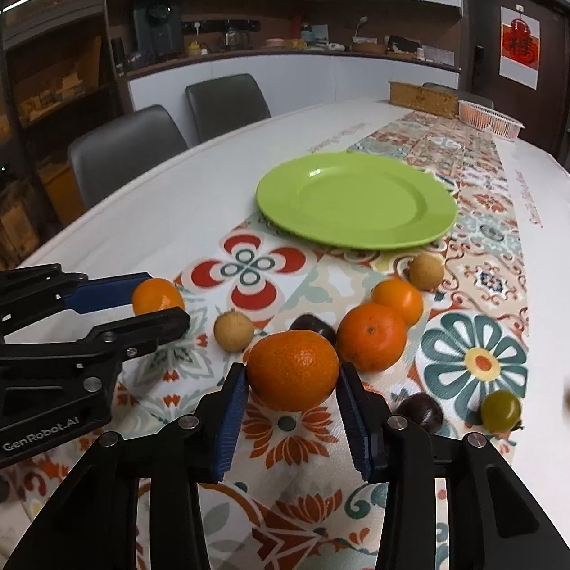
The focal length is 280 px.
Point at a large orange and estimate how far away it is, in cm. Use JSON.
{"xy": [291, 369], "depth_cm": 10.1}
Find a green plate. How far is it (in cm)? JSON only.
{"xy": [356, 201], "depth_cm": 28.7}
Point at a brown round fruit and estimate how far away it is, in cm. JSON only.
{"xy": [232, 327], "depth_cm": 16.4}
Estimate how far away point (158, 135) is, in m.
0.71
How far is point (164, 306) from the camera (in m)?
0.14
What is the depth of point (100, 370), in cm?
7.9
